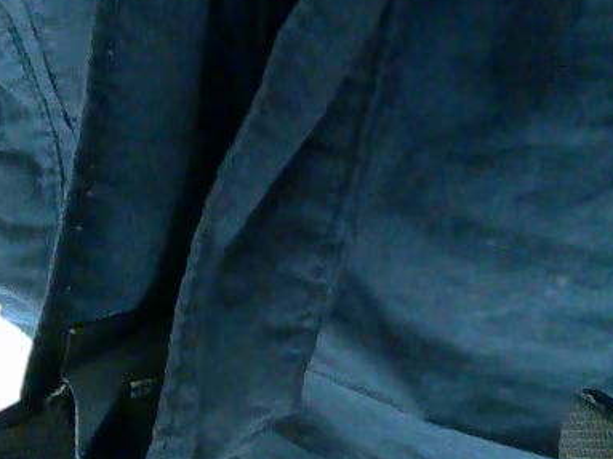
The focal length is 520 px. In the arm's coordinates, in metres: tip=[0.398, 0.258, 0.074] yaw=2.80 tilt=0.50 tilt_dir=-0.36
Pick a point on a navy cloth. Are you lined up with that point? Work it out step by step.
Navy cloth: pixel (431, 167)
Where the gripper would land: (445, 248)
Offset right in the picture ≈ -0.006 m
Offset up in the picture ≈ 0.025 m
Picture right, in the arm's axes = (cos(yaw), sin(yaw)) = (cos(2.80), sin(2.80)) = (-0.942, 0.335)
Picture up, in the arm's axes = (-sin(yaw), cos(yaw)) = (-0.335, -0.942)
Move = offset right * picture right + offset up * picture up = -0.006 * (-0.942, 0.335) + 0.025 * (-0.335, -0.942) = (-0.003, -0.026) m
Target = tip + move = (0.398, 0.258) + (-0.003, -0.026) = (0.395, 0.232) m
Distance to move = sqrt((-0.003)^2 + (-0.026)^2) = 0.026 m
Lined up (within 0.02 m)? 0.026 >= 0.02, so no
